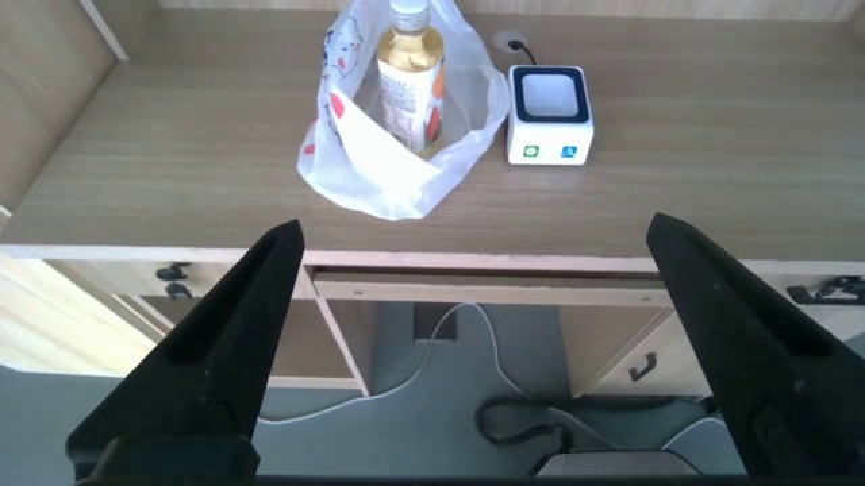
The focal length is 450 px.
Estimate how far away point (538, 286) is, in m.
0.566
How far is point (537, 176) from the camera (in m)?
0.542
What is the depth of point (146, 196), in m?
0.519
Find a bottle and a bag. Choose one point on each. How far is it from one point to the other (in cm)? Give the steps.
Bottle: at (410, 45), depth ≈ 43.8 cm
Bag: at (358, 168), depth ≈ 46.8 cm
Difference across the image ≈ 12.8 cm
Depth difference = 46.8 − 43.8 = 3.0 cm
Total distance = √(difference across the image² + depth difference²) = √(12.8² + 3.0²) = 13.1 cm
